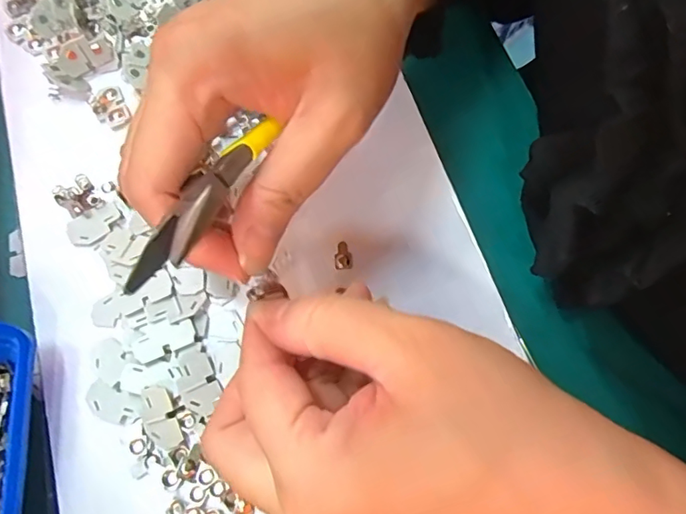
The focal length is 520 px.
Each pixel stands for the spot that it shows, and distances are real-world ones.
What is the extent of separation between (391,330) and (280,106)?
7.9cm

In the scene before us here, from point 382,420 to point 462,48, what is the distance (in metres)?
0.189

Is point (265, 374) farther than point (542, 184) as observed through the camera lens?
No

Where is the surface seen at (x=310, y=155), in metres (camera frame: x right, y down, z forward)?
(-0.011, -0.033, 0.169)

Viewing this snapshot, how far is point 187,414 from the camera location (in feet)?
0.718

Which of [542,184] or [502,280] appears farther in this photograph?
[502,280]

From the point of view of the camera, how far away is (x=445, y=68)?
25.3cm

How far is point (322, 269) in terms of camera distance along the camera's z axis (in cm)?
24.5

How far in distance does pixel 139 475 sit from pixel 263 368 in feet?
0.335

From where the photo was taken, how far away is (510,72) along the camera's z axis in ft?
0.832

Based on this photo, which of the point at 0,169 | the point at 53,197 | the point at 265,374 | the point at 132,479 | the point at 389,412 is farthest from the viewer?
the point at 0,169

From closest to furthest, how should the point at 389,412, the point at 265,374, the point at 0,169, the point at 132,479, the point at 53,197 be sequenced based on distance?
the point at 389,412
the point at 265,374
the point at 132,479
the point at 53,197
the point at 0,169

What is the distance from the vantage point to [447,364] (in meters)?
0.138

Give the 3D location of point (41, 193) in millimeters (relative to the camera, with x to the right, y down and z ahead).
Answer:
(-147, -31, 254)

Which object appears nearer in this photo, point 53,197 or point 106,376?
point 106,376

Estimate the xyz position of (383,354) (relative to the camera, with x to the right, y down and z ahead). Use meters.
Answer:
(0.011, 0.027, 0.145)

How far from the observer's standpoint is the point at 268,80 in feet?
0.527

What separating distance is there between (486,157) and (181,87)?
166 millimetres

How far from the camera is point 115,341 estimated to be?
235 mm

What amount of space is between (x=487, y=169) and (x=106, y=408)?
0.212 meters

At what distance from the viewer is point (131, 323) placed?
232 millimetres

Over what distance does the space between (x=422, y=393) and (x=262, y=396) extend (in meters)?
0.047

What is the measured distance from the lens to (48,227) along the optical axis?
24.9 cm
